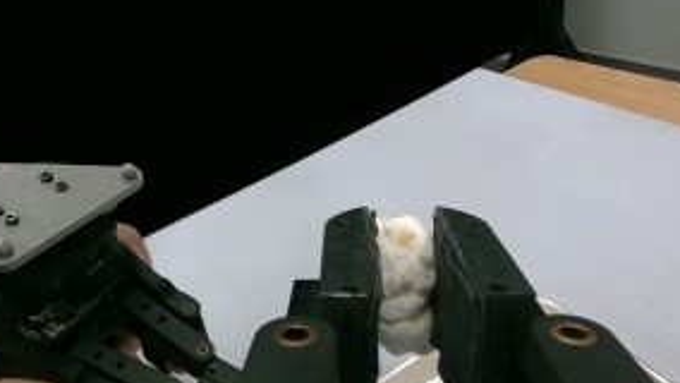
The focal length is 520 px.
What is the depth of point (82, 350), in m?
0.213
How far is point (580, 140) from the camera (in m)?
0.458
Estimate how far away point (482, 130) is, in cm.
52.2
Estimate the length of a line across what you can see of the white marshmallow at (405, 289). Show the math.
True span ≈ 2.8 cm
Edges: (405, 216), (405, 353)
Span in pixels = 353 - 216 = 137 px
